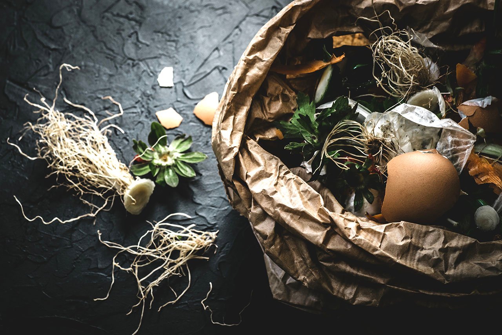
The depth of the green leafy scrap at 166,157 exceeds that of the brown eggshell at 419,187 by 8.9 cm.
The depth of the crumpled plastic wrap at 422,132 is 34.4 cm.
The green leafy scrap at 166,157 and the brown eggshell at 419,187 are 17.6 cm apart.
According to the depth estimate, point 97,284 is 39.6 cm from the camera.
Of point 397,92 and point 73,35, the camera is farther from point 73,35.
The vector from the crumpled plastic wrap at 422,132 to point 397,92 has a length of 3.0 cm.
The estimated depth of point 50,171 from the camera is 41.7 cm.
